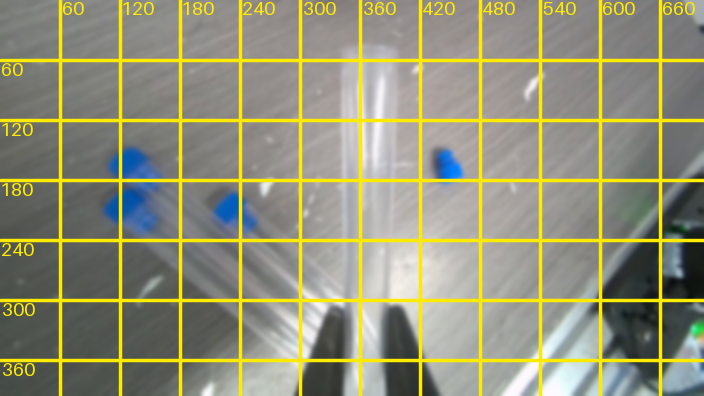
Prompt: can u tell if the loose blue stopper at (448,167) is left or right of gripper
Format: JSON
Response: {"value": "right"}

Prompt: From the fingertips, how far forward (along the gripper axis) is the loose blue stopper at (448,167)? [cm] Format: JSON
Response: {"value_cm": 11.4}

